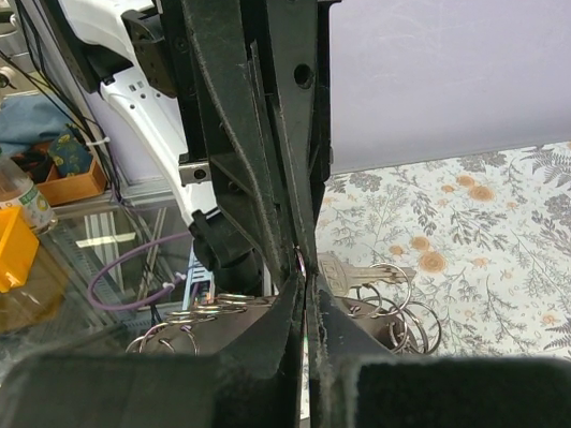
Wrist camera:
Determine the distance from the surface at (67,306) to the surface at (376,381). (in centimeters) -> 70.9
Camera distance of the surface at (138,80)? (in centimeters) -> 50.6
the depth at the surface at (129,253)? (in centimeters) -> 70.2
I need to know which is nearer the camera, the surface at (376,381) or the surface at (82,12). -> surface at (376,381)
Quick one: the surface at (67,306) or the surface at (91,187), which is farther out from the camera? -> surface at (91,187)
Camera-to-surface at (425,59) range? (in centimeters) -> 72.6
